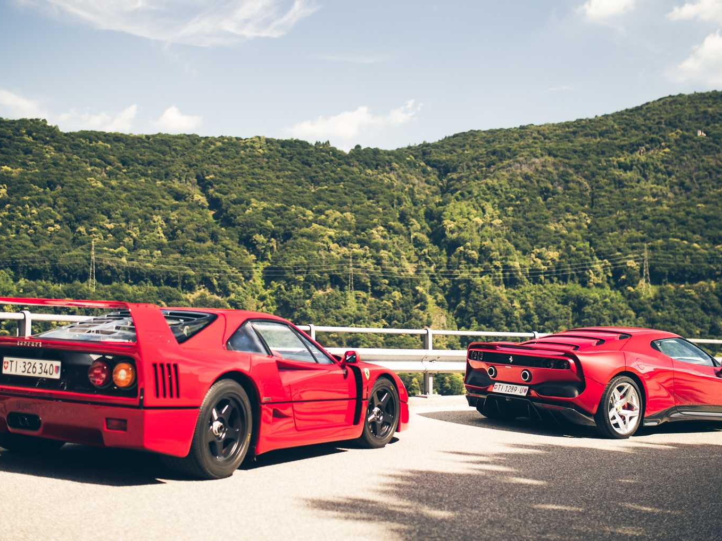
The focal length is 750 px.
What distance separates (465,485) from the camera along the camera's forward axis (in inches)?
208

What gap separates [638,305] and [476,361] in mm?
73598

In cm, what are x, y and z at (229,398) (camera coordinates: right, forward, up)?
(-91, 515, -88)

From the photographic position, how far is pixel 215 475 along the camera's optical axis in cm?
504

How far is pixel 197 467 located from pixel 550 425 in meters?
5.67

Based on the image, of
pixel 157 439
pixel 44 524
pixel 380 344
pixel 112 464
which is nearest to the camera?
pixel 44 524

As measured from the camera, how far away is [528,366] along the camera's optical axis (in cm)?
837

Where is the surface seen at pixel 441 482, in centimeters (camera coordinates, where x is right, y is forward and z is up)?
(58, 537, -152)

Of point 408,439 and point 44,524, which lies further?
point 408,439

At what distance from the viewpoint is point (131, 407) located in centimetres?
457

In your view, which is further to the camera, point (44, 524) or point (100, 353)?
point (100, 353)

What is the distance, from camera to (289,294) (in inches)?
3086

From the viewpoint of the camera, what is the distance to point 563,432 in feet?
28.4

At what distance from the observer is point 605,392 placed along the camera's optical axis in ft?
26.4

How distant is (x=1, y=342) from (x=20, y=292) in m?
63.5

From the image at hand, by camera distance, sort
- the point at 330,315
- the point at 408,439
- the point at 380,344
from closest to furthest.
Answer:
the point at 408,439 < the point at 380,344 < the point at 330,315

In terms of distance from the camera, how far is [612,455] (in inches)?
277

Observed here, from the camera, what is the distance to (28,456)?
5633 millimetres

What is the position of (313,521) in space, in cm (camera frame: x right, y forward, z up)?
(-26, 410, -138)

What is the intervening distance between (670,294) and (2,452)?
257ft

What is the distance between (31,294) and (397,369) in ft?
198

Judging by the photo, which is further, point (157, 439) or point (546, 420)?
point (546, 420)

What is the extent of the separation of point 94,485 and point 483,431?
188 inches
